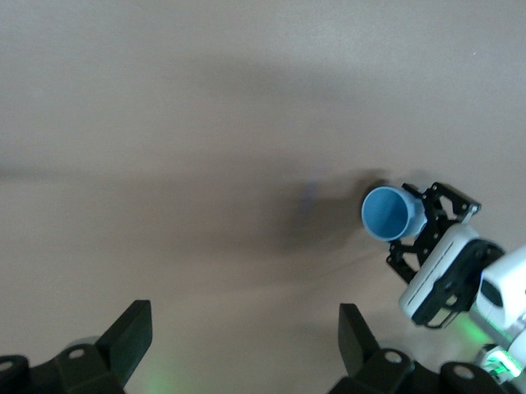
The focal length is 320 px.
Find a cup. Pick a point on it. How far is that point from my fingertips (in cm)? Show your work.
Where the fingertips would meet: pixel (245, 320), depth ≈ 16.4 cm
Cup: pixel (393, 213), depth ≈ 47.9 cm
Forward = object depth − fingertip depth = 47.9 − 16.4 = 31.5 cm
Right of the fingertips ≈ 20.3 cm
Down from the fingertips ≈ -4.2 cm
Total distance = √(forward² + right² + down²) = √(31.5² + 20.3² + (-4.2)²) = 37.7 cm
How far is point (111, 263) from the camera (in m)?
0.422
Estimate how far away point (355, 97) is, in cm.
42.5
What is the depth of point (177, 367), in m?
0.550
